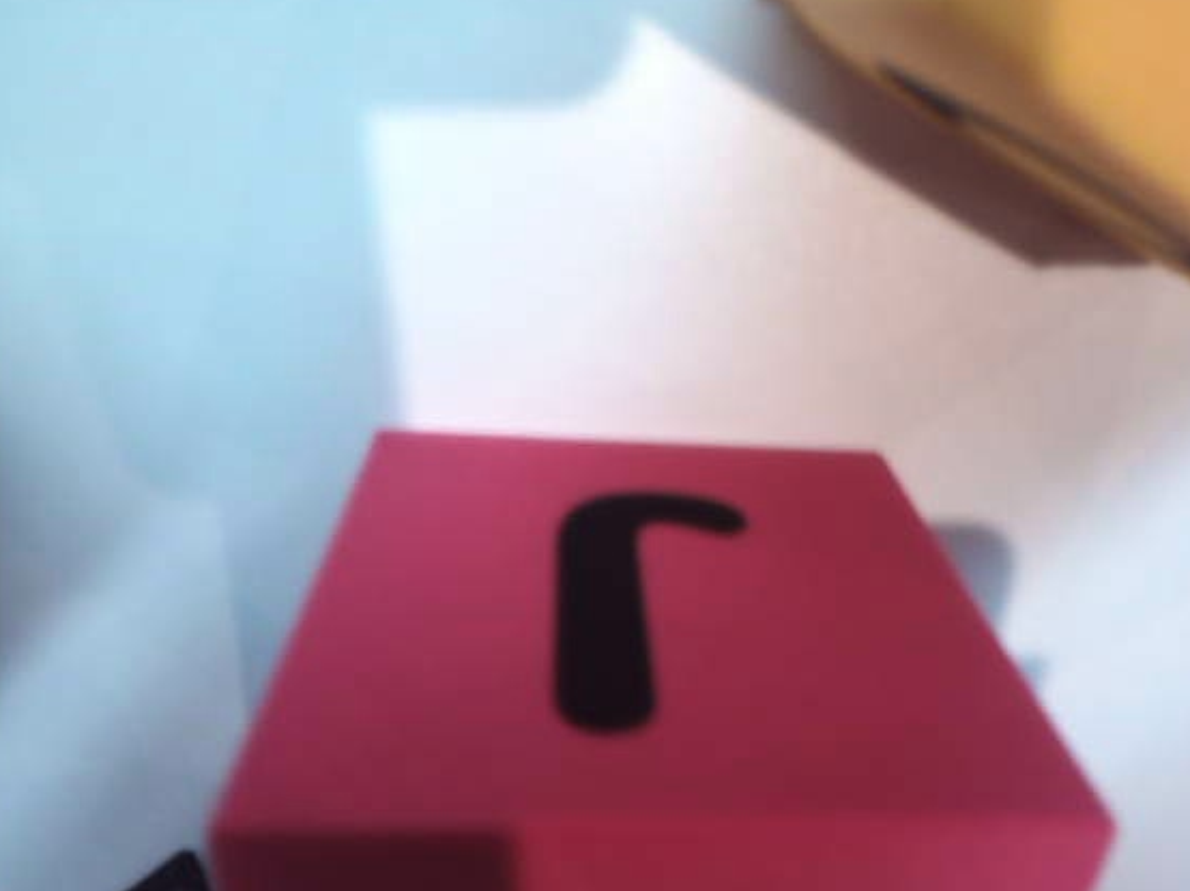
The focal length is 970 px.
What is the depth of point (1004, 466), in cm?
10.0
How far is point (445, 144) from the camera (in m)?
0.079
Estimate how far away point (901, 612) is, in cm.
7.3
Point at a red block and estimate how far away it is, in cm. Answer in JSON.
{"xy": [527, 791], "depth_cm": 5.3}
